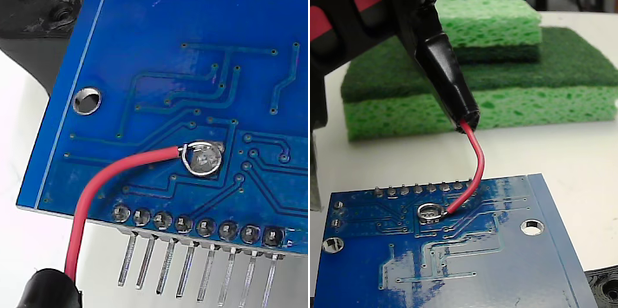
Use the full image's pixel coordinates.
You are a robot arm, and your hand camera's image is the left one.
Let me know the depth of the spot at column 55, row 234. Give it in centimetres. It's roughly 22.7 centimetres from the lens.
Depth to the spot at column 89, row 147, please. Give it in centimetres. I'd estimate 14.7 centimetres.
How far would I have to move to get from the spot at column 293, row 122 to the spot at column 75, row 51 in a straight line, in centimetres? approx 6.3 centimetres
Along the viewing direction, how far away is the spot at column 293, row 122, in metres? Looks like 0.134 metres.
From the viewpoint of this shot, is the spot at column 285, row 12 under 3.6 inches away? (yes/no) No.
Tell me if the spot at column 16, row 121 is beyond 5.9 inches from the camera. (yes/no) Yes.
